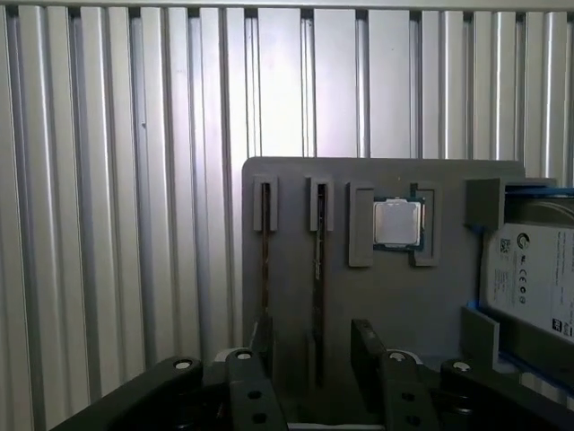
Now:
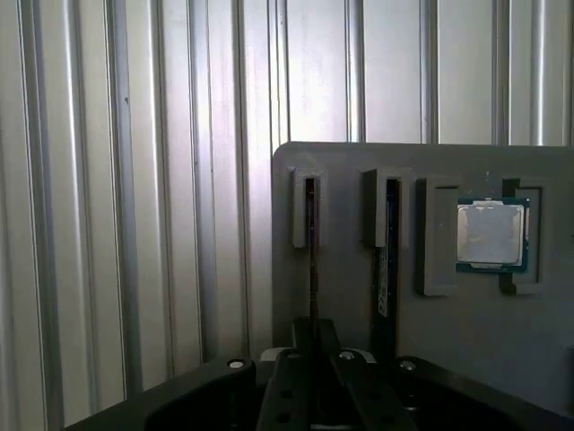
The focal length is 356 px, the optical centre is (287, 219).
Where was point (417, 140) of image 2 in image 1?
[352, 154]
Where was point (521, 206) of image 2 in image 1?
[419, 203]
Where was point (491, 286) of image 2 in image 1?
[402, 262]
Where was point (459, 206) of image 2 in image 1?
[376, 203]
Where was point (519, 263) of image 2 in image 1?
[418, 243]
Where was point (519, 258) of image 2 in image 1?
[417, 240]
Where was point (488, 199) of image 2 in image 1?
[397, 198]
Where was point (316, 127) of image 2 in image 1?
[278, 145]
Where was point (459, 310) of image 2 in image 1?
[378, 276]
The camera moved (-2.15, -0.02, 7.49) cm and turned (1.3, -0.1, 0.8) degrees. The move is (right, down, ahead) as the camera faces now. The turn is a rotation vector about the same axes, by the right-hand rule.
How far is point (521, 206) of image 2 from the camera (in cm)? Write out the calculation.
In image 1: (419, 203)
Lens distortion: small
With the camera's turn undone = (419, 203) rotated by (-1.3, 0.1, -0.8) degrees = (419, 209)
Parallax in x = 419 − 521 = -102 px
Pixels from centre = 419 − 287 = 132 px
Depth = (focal length × move right − pixels from centre × move ahead) / parallax = (356 × (-2.15) − 132 × 7.49) / (-102) = (-765.4 − 988.68) / (-102) = -1754.08 / (-102) = 17.2 cm
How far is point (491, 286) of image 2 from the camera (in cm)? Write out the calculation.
In image 1: (402, 262)
Lens distortion: small
With the camera's turn undone = (402, 262) rotated by (-1.3, 0.1, -0.8) degrees = (404, 269)
Parallax in x = 404 − 491 = -87 px
Pixels from centre = 404 − 287 = 117 px
Depth = (focal length × move right − pixels from centre × move ahead) / parallax = (356 × (-2.15) − 117 × 7.49) / (-87) = (-765.4 − 876.33) / (-87) = -1641.73 / (-87) = 18.9 cm
